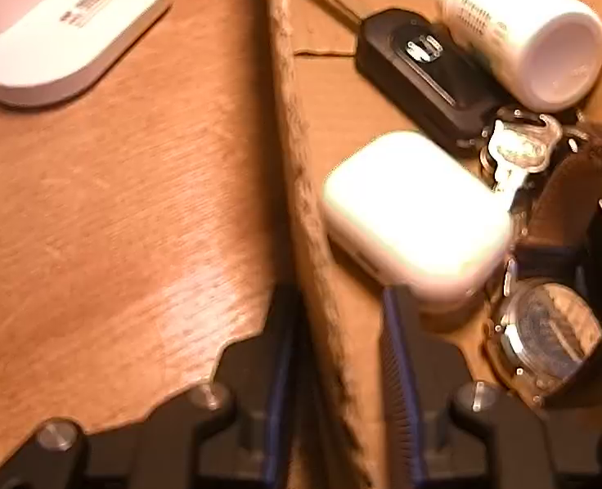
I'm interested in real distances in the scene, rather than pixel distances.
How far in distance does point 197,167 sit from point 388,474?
108 mm

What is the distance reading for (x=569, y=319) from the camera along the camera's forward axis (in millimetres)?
131

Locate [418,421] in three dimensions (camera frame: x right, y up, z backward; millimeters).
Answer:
(19, -30, -79)

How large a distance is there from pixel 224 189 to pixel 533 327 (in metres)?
0.102

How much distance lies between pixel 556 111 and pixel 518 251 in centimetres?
6.4

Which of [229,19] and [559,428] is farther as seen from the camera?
[229,19]

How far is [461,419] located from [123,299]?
0.311ft

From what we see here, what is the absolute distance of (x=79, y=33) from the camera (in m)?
0.167

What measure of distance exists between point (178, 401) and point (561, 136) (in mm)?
148

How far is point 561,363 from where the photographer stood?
0.123 meters

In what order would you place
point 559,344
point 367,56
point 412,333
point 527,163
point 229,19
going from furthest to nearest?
point 229,19
point 367,56
point 527,163
point 559,344
point 412,333

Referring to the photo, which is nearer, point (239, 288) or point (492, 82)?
point (239, 288)

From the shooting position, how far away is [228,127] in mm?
170

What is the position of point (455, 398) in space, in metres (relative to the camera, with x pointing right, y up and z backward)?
(0.026, -0.027, -0.080)

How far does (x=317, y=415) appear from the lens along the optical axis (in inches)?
4.82

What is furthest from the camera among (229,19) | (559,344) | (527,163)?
(229,19)

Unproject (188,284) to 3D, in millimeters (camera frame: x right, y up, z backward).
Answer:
(-32, -12, -139)

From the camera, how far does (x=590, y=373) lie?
10.0cm

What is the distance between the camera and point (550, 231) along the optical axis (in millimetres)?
138

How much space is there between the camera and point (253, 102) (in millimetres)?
177

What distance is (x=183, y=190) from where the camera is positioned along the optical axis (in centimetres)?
15.4

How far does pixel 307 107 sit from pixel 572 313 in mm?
115

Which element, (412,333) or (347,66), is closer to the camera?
(412,333)
